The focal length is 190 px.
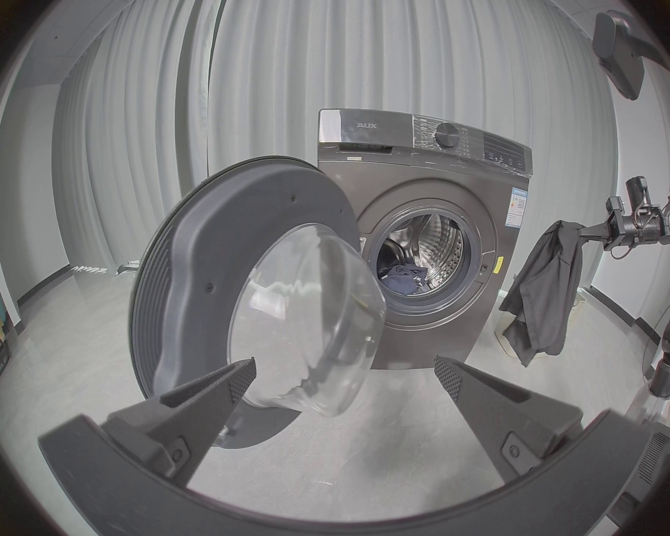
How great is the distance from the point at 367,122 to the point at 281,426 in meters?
0.636

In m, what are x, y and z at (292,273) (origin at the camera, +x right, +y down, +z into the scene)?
(-0.048, 0.006, 0.213)

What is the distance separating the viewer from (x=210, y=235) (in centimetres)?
13.2

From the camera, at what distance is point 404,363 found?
0.671m

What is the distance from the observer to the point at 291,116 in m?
0.798

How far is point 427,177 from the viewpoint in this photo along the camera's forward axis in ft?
1.308

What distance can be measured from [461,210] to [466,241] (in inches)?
3.83

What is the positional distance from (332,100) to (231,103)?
54.9 centimetres

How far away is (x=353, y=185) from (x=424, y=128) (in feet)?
0.725

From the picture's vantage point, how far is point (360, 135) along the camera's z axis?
14.47 inches

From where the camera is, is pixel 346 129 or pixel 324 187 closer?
pixel 324 187

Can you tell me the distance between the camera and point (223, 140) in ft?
2.771

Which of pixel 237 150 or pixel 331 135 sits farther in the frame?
pixel 237 150

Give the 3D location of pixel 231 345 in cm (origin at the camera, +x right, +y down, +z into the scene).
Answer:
(-10.3, 7.7, 16.9)

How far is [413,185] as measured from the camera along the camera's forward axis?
0.419m

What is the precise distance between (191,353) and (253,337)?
0.063 m

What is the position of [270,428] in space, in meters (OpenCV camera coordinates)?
(-0.106, 0.258, 0.245)

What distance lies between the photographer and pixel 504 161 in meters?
0.343

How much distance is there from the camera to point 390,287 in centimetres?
66.9

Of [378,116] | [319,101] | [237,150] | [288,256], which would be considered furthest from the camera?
[237,150]

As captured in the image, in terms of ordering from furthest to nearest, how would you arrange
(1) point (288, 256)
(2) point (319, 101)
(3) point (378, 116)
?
(2) point (319, 101), (3) point (378, 116), (1) point (288, 256)

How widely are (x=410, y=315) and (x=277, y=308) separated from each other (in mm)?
492
